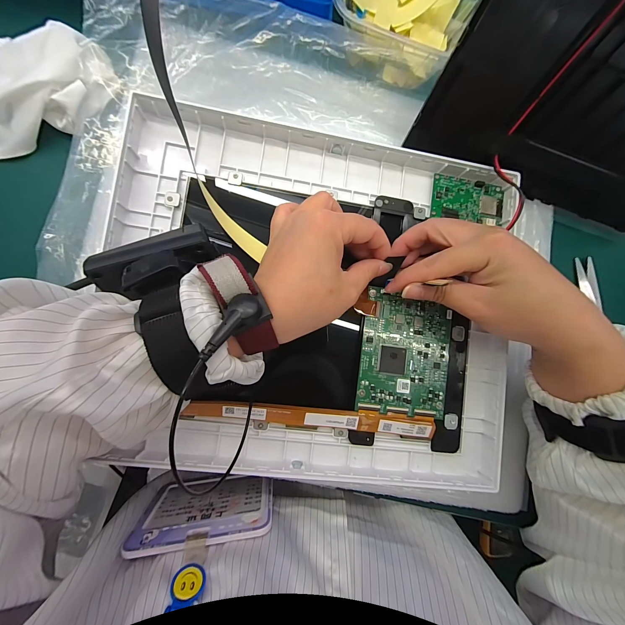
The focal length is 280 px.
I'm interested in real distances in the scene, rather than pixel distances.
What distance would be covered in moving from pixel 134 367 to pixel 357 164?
215 mm

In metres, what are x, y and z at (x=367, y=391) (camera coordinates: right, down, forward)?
(0.042, 0.060, 0.211)

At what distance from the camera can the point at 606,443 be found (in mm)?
168

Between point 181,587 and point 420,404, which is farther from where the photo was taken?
point 420,404

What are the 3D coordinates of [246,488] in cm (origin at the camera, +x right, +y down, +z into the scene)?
(-5.7, 15.1, 24.0)

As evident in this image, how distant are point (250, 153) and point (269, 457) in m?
0.23

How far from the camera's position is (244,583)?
162mm

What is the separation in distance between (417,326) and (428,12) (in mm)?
269

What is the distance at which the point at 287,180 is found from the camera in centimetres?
22.2

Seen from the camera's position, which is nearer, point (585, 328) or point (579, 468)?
point (585, 328)

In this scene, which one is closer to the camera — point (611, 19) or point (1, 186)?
point (611, 19)

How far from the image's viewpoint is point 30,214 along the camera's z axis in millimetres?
225

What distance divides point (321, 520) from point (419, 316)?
6.94 inches

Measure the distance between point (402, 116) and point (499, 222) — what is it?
123 millimetres

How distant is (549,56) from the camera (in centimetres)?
16.7

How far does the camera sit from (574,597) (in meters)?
0.18

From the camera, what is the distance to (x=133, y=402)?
13.2 cm

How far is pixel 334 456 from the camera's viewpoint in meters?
0.21

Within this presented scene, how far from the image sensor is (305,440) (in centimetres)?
21.1

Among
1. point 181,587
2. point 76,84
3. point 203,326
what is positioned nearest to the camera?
point 203,326

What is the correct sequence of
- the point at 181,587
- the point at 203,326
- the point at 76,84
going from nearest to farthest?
the point at 203,326
the point at 181,587
the point at 76,84

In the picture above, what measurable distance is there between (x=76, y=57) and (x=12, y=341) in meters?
0.21

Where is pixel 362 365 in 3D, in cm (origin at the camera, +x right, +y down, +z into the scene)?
(3.8, 4.0, 21.2)
